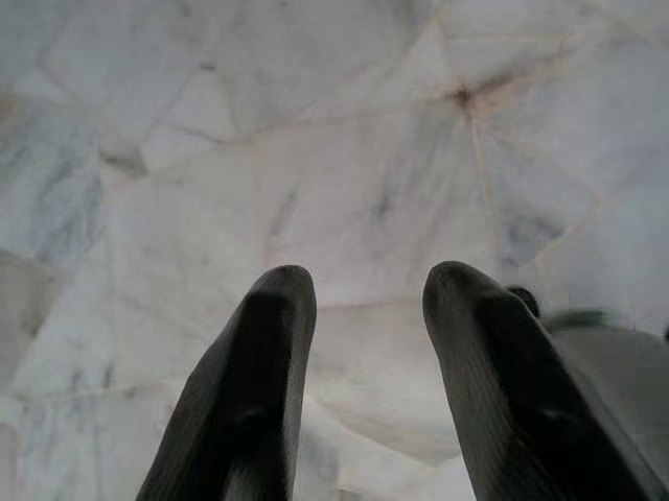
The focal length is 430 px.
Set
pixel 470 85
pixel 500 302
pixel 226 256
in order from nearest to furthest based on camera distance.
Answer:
pixel 500 302
pixel 470 85
pixel 226 256

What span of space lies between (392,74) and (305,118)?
165 millimetres

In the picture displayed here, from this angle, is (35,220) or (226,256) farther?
(35,220)

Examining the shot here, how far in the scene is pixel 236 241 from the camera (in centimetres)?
76.3

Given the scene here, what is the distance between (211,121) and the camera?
0.801 metres

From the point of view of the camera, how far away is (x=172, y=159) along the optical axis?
0.813 metres

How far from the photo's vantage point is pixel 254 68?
793 mm

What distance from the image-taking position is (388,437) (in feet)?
2.208

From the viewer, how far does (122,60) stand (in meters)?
0.855

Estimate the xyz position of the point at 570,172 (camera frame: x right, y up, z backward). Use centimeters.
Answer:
(34.7, 11.5, -63.0)

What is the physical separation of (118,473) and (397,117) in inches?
32.47

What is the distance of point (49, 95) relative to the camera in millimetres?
884

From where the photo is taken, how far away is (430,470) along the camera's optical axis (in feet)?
2.150

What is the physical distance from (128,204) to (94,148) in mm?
142

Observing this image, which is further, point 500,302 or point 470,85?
point 470,85

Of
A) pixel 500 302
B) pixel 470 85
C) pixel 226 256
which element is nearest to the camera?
pixel 500 302

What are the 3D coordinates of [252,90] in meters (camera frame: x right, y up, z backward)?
(-0.157, 0.297, -0.788)

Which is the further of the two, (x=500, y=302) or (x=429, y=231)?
(x=429, y=231)

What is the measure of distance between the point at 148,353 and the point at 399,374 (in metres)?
0.469

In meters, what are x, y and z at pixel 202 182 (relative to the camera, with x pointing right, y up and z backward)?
(-0.251, 0.127, -0.793)

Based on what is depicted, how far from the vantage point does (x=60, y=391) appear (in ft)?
2.738

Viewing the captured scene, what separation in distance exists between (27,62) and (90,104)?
0.632ft

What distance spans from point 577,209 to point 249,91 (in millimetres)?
592
